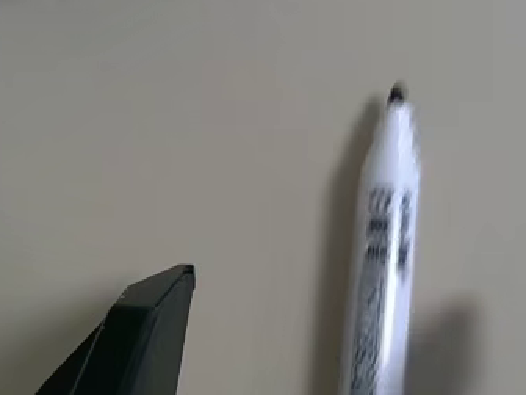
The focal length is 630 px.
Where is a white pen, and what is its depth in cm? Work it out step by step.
Position in the image: (378, 312)
Opposite edges: (346, 316), (408, 322)
Size in the image = sqrt((408 - 346)^2 + (322 - 316)^2) = 62 px
Actual size: about 1.4 cm
Distance = focal length * actual size / size in the image = 630 * 1.4 / 62 = 14.2 cm
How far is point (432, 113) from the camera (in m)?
0.147
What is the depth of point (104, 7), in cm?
15.8
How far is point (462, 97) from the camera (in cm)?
14.7
